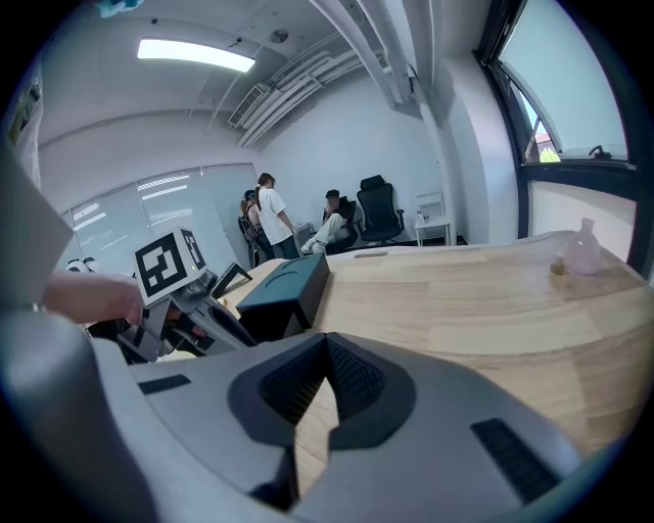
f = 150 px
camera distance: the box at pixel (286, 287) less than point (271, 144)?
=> yes
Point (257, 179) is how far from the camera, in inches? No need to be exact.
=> 116 inches
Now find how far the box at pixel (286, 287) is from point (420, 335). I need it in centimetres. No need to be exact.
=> 24 centimetres
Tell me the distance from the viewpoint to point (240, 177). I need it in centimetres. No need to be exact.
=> 265 centimetres
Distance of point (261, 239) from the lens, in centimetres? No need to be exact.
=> 250 centimetres
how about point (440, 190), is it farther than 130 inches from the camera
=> no
